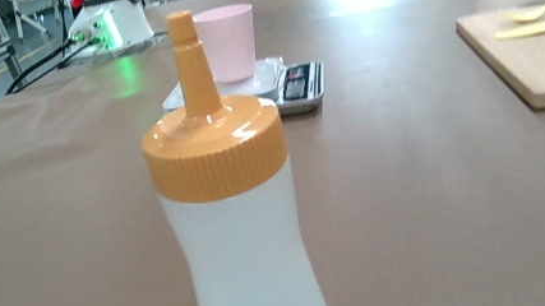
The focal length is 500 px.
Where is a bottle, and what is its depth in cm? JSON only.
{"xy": [217, 162], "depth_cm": 16.1}
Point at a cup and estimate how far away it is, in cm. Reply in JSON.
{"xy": [223, 28], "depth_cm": 58.5}
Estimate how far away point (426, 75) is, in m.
0.609
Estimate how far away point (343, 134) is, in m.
0.516
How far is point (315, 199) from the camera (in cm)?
41.6
